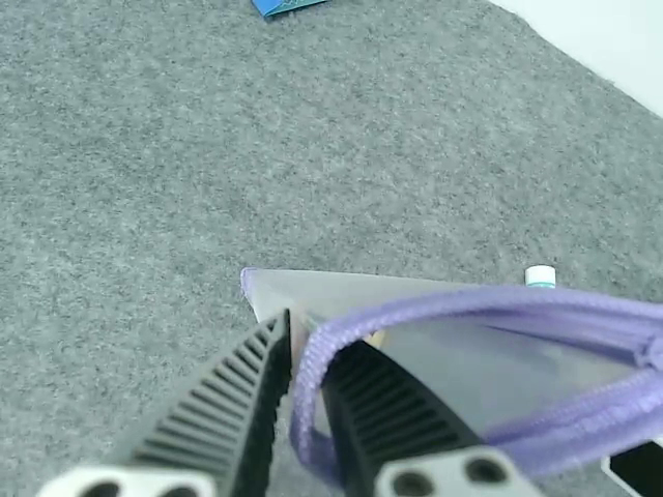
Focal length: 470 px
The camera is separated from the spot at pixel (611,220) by 15 in.
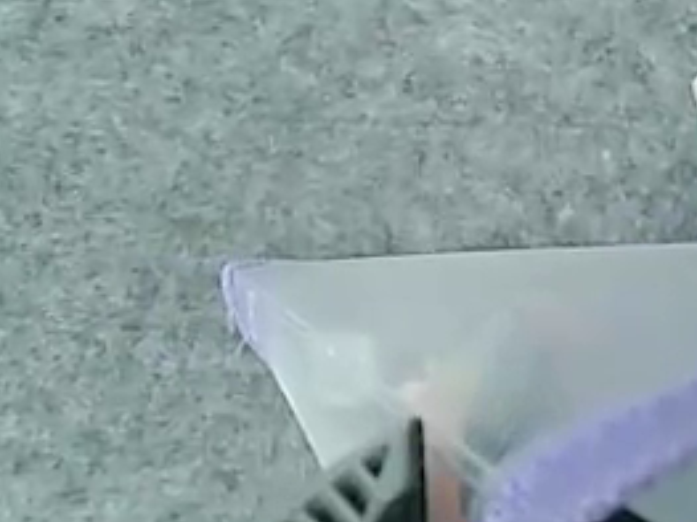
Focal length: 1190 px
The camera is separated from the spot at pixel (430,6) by 14 in.
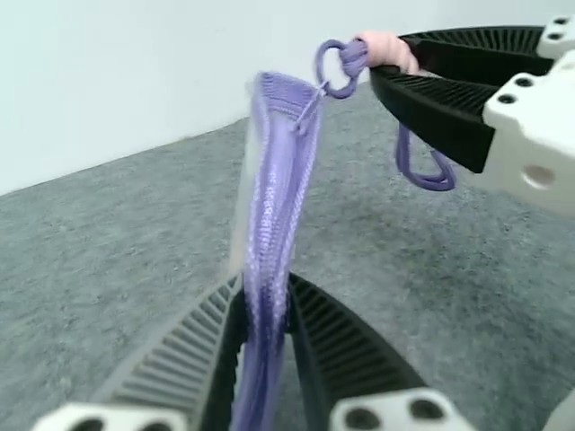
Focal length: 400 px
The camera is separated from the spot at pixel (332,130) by 22 in.
